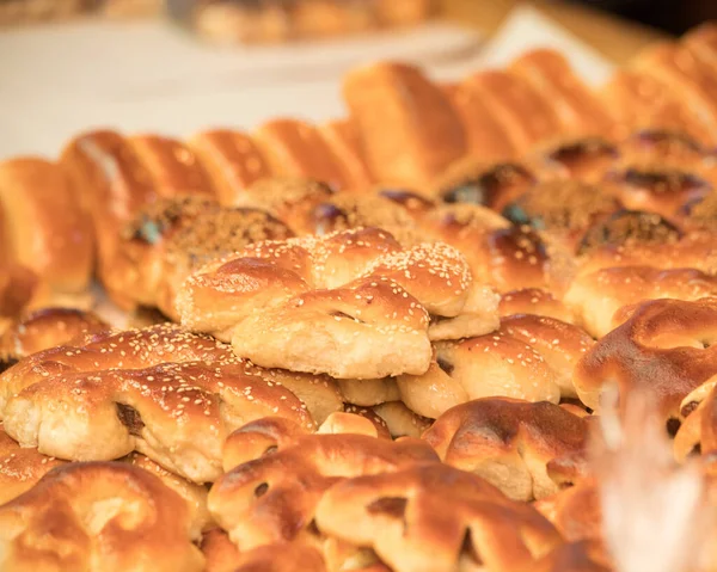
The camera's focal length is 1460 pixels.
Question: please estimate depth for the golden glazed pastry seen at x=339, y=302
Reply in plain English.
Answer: It's about 513 mm away.

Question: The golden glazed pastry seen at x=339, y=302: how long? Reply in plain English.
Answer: About 115 mm, I think.

